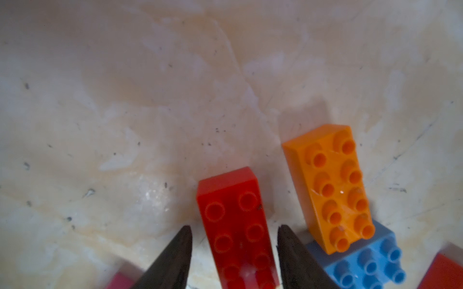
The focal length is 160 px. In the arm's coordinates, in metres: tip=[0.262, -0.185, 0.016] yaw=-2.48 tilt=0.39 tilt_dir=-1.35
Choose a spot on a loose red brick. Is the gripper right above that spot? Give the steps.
Loose red brick: pixel (232, 212)
Spot straight below the gripper: (233, 234)
Gap right in the picture ≈ -0.003 m
Gap up in the picture ≈ 0.020 m
Picture right, in the arm's axes = (cos(yaw), sin(yaw)) = (cos(-2.48), sin(-2.48)) = (-0.789, -0.614)
Picture up, in the arm's axes = (-sin(yaw), cos(yaw)) = (0.614, -0.789)
Move = gap right × picture right + gap up × picture up = -0.003 × (-0.789, -0.614) + 0.020 × (0.614, -0.789) = (0.015, -0.014) m
New position = tip + move = (0.262, -0.185) + (0.015, -0.014) = (0.277, -0.199) m
Length of the move = √(0.015² + (-0.014)²) = 0.021 m
Lined up (within 0.02 m)? 0.021 ≥ 0.02, so no
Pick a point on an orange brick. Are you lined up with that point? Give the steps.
Orange brick: pixel (330, 185)
Spot straight below the gripper: (233, 234)
Gap right in the picture ≈ 0.050 m
Gap up in the picture ≈ 0.030 m
Picture right, in the arm's axes = (cos(yaw), sin(yaw)) = (cos(-2.48), sin(-2.48)) = (-0.789, -0.614)
Picture up, in the arm's axes = (-sin(yaw), cos(yaw)) = (0.614, -0.789)
Move = gap right × picture right + gap up × picture up = 0.050 × (-0.789, -0.614) + 0.030 × (0.614, -0.789) = (-0.021, -0.054) m
New position = tip + move = (0.262, -0.185) + (-0.021, -0.054) = (0.241, -0.239) m
Length of the move = √((-0.021)² + (-0.054)²) = 0.058 m
Lined up (within 0.02 m)? 0.058 ≥ 0.02, so no
